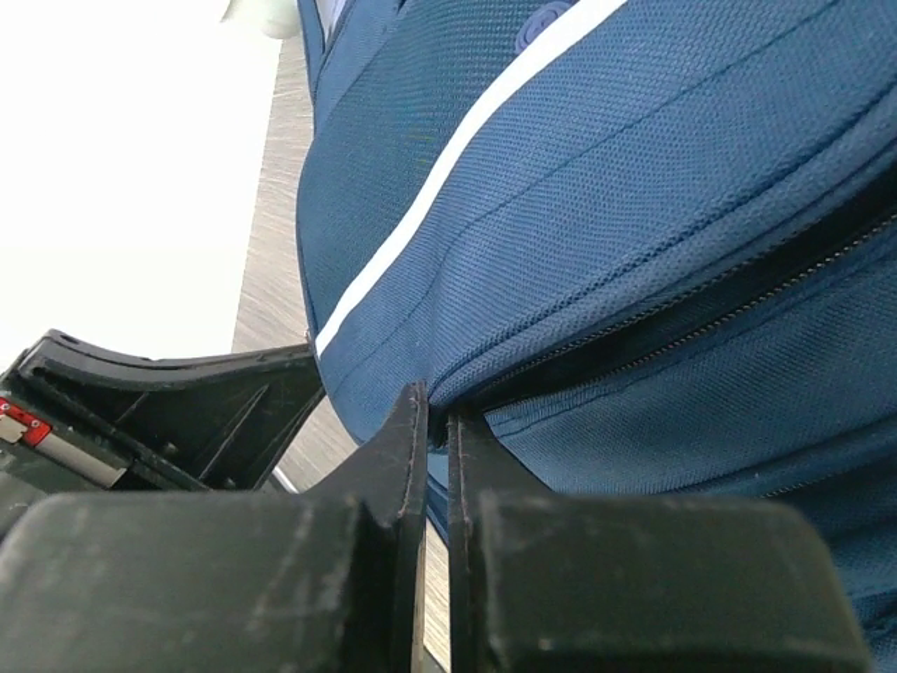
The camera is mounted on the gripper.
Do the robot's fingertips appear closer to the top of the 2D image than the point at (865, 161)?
No.

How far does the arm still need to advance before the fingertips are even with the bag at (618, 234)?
The gripper's remaining advance to be level with the bag at (618, 234) is 10 mm.

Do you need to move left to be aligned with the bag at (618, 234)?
no

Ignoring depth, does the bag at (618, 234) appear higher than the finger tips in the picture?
Yes.

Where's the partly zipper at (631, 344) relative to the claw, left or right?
The lateral correction needed for the partly zipper at (631, 344) is to the right.

